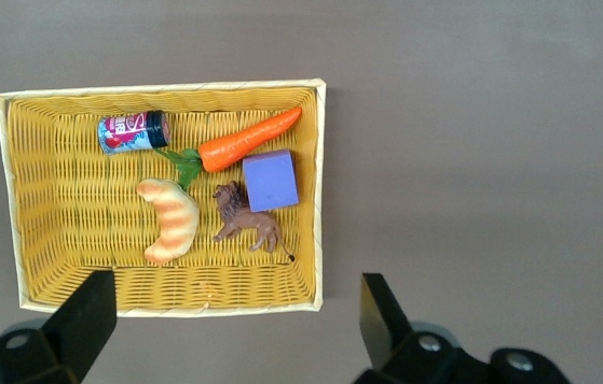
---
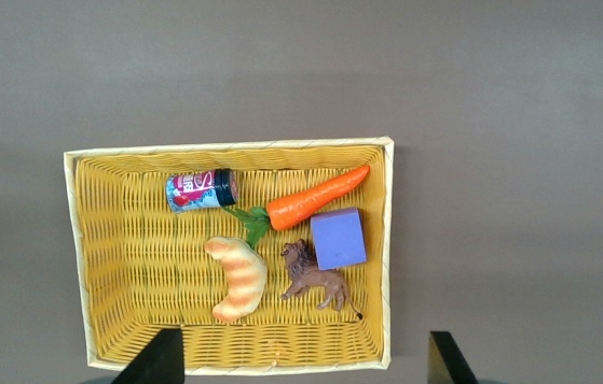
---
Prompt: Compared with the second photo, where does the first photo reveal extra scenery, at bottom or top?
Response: bottom

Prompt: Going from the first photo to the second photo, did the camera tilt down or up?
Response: up

